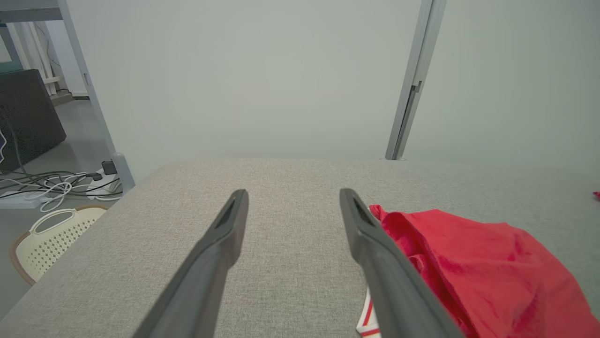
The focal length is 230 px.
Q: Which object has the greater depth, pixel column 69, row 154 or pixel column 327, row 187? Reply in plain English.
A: Looks like pixel column 69, row 154.
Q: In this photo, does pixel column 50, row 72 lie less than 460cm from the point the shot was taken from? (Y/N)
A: Y
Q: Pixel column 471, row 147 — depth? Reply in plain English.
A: About 82.0cm.
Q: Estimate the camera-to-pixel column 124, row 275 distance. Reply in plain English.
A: The depth is 24.6cm.
